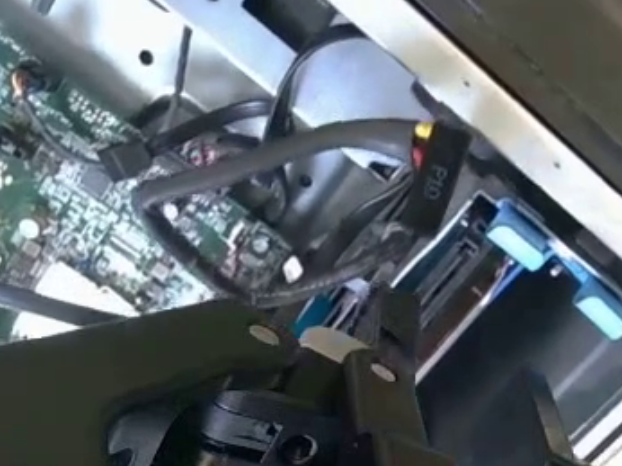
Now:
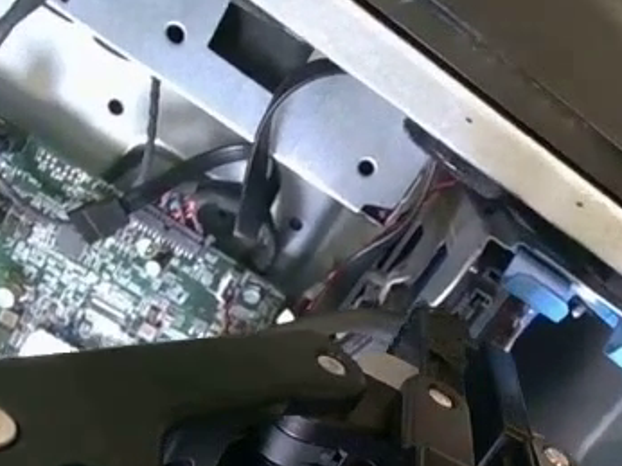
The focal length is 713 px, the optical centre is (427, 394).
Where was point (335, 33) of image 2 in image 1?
out of view
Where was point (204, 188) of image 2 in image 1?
[223, 139]
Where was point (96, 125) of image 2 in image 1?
[126, 73]
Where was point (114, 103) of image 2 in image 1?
[145, 54]
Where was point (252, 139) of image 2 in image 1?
[274, 94]
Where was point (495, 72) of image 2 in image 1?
[491, 44]
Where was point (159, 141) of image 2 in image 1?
[184, 93]
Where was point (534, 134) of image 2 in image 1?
[522, 100]
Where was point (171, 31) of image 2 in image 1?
out of view
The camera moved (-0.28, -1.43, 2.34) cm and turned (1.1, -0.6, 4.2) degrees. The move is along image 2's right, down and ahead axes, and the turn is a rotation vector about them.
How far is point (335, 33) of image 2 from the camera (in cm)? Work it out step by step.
Same point in image 1: out of view, so can't triangulate
Depth by eye: about 12.9 cm
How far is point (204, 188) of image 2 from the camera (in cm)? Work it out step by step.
Same point in image 1: (223, 139)
Lens distortion: small
Without the rotation = (223, 139) rotated by (-1.1, 0.6, -4.2) degrees = (215, 170)
Disparity in y = 170 - 188 = -18 px
Pixels from centre = 170 - 394 = -224 px
Depth = (focal length * move down - pixels from centre * move ahead) / disparity = (713 * (-1.43) - (-224) * 2.34) / (-18) = (-1019.59 - (-524.16)) / (-18) = -495.43 / (-18) = 27.5 cm
